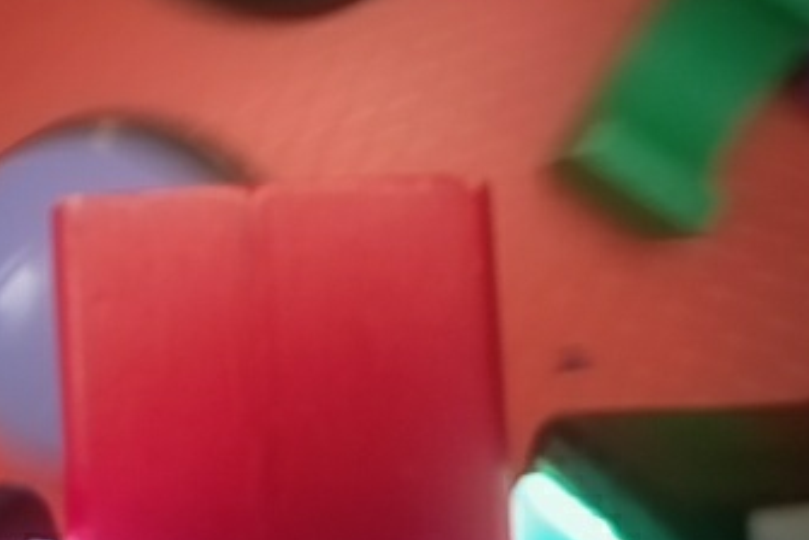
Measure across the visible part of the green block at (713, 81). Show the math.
Actual size ≈ 3.0 cm
Edge pixels: (636, 35), (755, 107)
Size in pixels = √((755 - 636)² + (107 - 35)²) = 139 px
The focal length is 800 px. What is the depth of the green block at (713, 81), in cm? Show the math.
Distance from the camera = focal length · actual size / size in pixels = 800 · 3.0 / 139 = 17.3 cm
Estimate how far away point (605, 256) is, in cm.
18.7
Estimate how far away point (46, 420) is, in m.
0.167
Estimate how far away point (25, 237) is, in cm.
16.6
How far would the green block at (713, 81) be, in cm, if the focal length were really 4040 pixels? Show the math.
Distance from the camera = focal length · actual size / size in pixels = 4040 · 3.0 / 139 = 87.2 cm
